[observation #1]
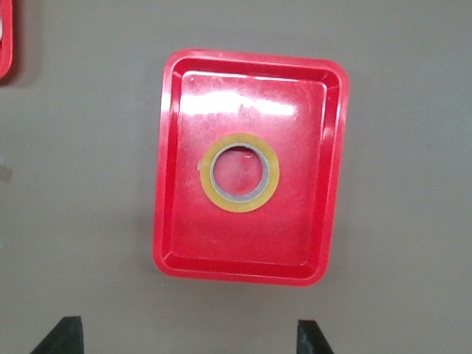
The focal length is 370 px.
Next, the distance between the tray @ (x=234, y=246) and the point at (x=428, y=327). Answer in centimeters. ~34.4 centimeters.
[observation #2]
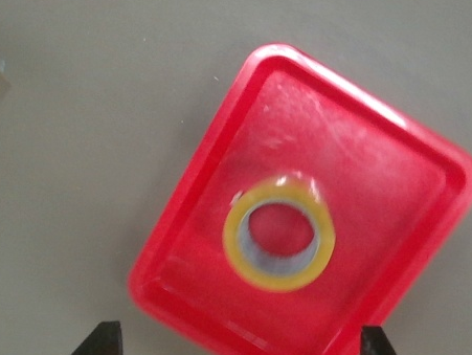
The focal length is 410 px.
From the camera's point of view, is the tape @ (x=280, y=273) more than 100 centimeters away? No.
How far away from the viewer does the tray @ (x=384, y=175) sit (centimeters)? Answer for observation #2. ~41.8 centimeters.
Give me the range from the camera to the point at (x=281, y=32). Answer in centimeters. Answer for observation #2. ~41.6 centimeters.
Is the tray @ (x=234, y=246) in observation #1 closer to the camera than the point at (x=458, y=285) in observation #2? No.
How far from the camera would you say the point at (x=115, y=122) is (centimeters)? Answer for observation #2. ~47.0 centimeters.
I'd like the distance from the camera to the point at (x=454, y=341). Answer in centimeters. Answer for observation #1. ~59.9 centimeters.
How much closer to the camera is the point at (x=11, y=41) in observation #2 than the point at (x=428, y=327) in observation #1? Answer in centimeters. 11.9 centimeters.
